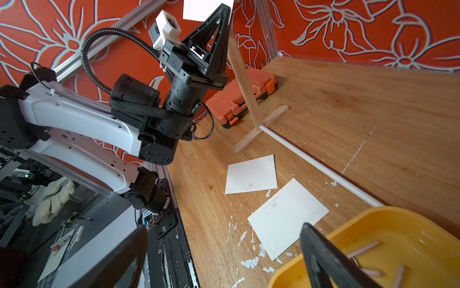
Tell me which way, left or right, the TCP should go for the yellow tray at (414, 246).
right
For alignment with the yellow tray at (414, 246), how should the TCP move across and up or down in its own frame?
27 cm to the right / 15 cm down
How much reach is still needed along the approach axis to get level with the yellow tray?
9 cm
